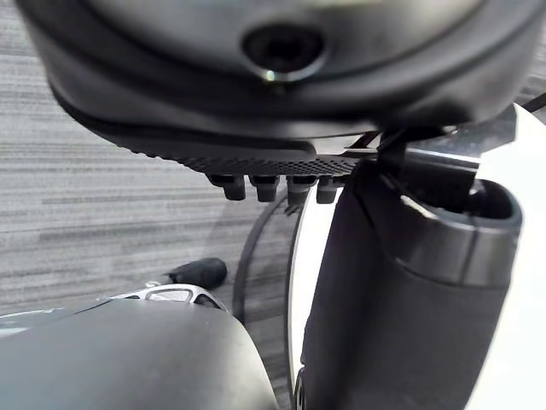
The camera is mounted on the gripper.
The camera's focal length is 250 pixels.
the spot at pixel 37,165 z distance from camera (cm): 49.3
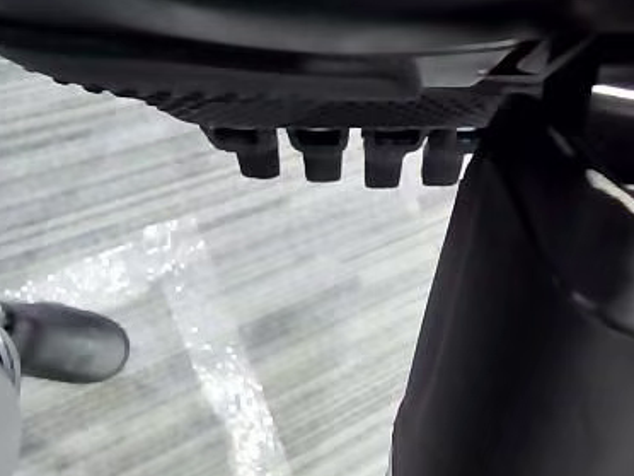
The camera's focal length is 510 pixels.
the spot at pixel 292,198 z distance from camera (cm): 60.7
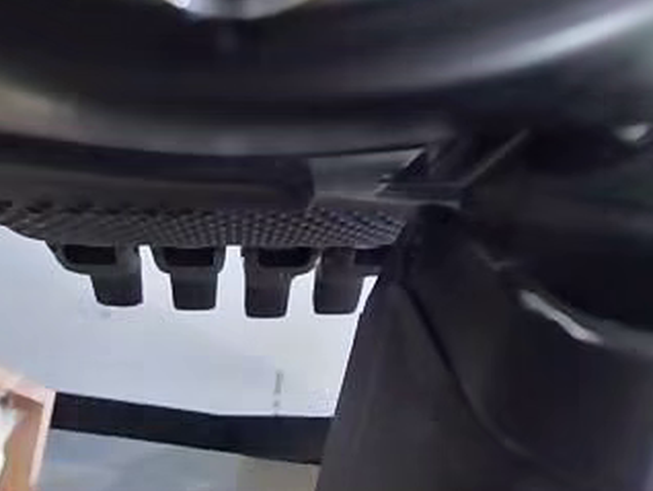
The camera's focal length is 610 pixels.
the spot at pixel 610,177 z distance from camera (cm): 5.7
